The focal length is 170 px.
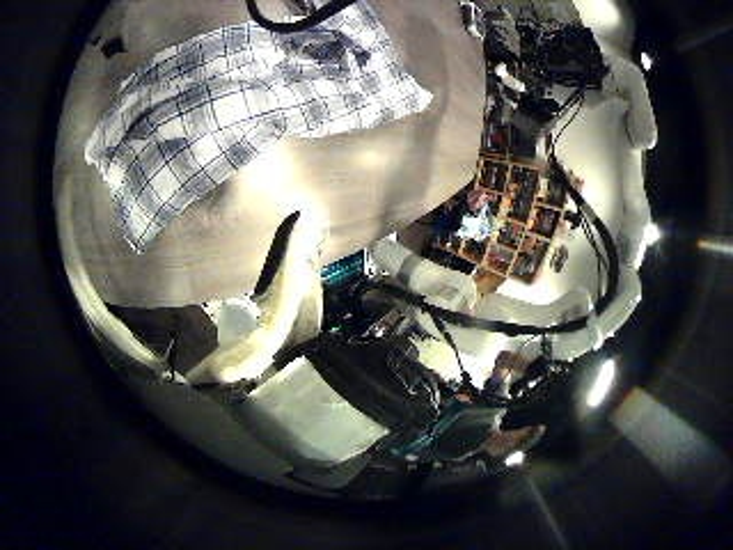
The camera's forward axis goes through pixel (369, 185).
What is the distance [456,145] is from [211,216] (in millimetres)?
684

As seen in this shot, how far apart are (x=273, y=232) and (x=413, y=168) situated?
341 millimetres

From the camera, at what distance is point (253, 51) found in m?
0.147

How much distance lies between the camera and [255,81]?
145 millimetres

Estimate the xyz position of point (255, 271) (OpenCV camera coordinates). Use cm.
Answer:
(-18.7, 14.1, 23.2)

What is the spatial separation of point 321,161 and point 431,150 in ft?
1.071

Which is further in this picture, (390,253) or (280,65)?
(390,253)

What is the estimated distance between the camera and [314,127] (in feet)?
0.645

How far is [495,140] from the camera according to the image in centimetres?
180.0

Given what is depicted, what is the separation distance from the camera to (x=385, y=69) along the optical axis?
0.837ft

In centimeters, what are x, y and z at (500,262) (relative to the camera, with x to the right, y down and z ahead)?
(191.4, 112.2, 200.5)

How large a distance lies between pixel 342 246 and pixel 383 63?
13.82 inches

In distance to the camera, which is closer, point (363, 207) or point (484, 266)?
point (363, 207)

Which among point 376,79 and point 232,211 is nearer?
point 232,211

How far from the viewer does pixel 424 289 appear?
38.0 cm

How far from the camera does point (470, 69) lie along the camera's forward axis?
555 mm

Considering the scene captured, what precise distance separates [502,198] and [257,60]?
95.68 inches

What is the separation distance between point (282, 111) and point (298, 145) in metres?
0.083

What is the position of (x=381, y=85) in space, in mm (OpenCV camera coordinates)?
(19, -161, 257)

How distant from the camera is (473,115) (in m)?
0.633

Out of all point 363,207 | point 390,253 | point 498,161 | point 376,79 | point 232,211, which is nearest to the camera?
point 232,211

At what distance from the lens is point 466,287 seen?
333 mm

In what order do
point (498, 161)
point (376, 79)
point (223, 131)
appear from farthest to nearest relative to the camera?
point (498, 161), point (376, 79), point (223, 131)
